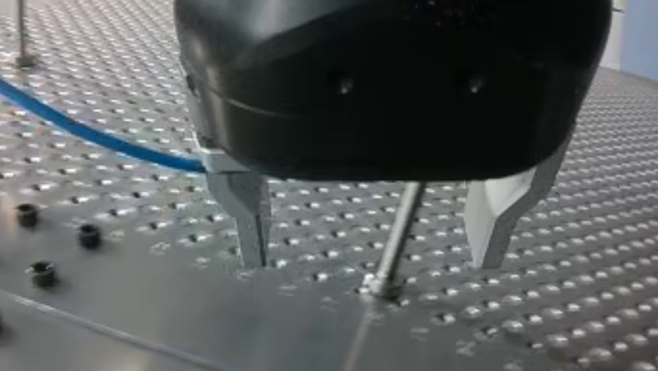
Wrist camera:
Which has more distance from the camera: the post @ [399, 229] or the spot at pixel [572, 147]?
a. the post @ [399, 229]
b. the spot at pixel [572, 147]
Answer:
b
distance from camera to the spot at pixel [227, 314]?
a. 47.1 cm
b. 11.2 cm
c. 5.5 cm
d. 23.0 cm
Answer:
d
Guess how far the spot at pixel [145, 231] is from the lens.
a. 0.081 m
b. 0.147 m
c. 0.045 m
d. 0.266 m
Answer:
d
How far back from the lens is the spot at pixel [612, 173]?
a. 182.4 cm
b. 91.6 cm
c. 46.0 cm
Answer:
c
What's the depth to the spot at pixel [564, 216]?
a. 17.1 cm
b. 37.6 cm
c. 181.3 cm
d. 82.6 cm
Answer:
b
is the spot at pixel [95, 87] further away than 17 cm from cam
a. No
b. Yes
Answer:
b
